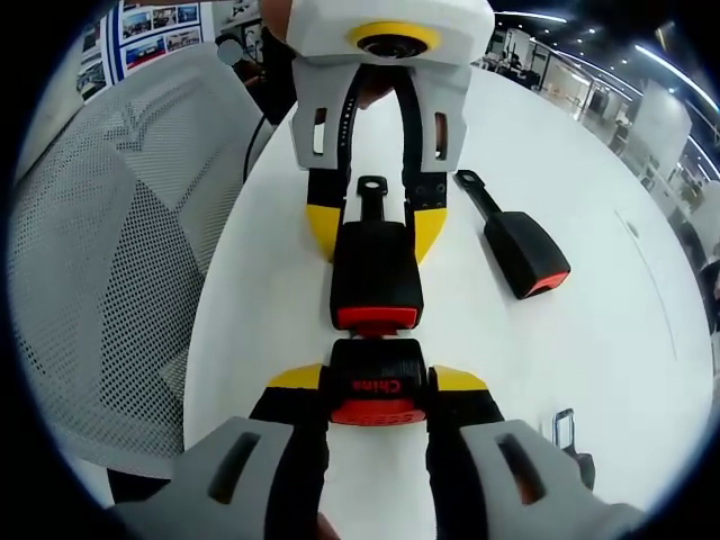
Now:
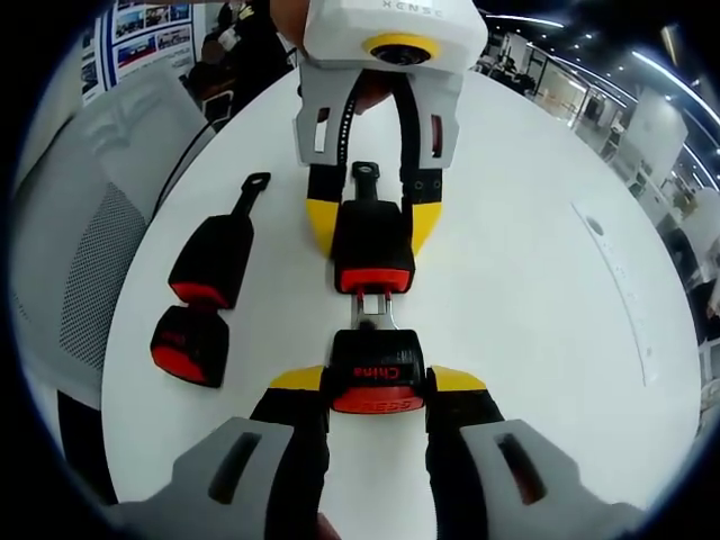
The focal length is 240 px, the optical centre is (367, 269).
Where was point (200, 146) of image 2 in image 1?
[264, 141]
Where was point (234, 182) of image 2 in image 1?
hidden
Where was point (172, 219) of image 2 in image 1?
[265, 224]
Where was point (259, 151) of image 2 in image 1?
hidden
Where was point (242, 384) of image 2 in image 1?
hidden
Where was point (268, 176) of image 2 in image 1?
[386, 180]
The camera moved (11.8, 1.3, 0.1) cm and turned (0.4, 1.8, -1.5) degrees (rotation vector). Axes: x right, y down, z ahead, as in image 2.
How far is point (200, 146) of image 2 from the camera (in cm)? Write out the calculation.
Match in image 1: (264, 141)
Lens distortion: too large to triangulate
Depth by eye ~ 27.9 cm
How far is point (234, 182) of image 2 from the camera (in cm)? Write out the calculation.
Match in image 1: hidden, so can't triangulate
Depth by eye ~ 22.9 cm
